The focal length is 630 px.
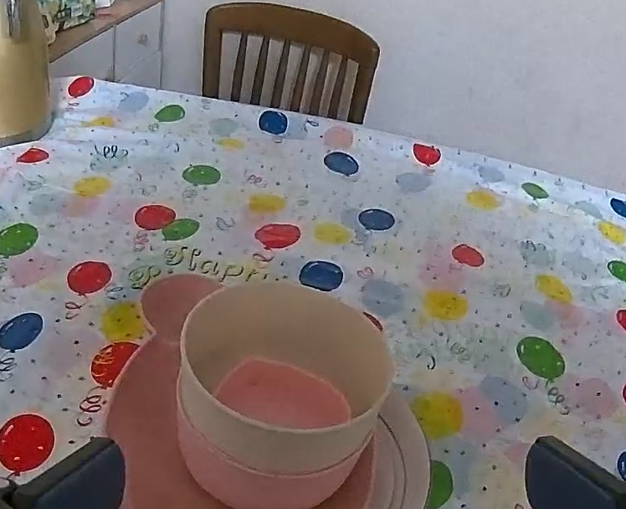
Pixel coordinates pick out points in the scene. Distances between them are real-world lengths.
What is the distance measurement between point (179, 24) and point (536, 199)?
3.568ft

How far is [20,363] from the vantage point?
43.3 cm

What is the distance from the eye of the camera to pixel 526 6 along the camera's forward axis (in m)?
1.362

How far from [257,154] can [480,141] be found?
93.9cm

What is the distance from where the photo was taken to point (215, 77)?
5.077ft

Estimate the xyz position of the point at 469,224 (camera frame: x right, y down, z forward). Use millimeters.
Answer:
(180, -35, 711)

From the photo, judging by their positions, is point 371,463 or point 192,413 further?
point 371,463

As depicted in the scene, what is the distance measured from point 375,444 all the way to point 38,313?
0.969 ft

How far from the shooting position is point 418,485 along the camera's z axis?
0.357m

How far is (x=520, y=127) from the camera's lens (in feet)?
5.007

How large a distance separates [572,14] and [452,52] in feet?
1.037

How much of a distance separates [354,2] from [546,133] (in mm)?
586

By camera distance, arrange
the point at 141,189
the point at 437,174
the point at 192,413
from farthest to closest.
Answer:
the point at 437,174 > the point at 141,189 > the point at 192,413

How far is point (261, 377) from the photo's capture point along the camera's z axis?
34.7 centimetres

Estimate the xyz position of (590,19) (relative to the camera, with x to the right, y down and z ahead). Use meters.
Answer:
(0.669, -0.581, 1.347)

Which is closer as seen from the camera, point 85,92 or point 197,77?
point 85,92

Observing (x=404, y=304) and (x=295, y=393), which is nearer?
(x=295, y=393)

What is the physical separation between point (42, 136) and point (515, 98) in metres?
1.149

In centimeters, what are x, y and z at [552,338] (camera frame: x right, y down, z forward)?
(22.5, 7.7, 55.4)

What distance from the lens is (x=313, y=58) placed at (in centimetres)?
147.6

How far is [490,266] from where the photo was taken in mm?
643

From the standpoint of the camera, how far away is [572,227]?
0.750 meters

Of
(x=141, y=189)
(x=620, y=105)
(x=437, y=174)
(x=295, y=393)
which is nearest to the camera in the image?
(x=295, y=393)
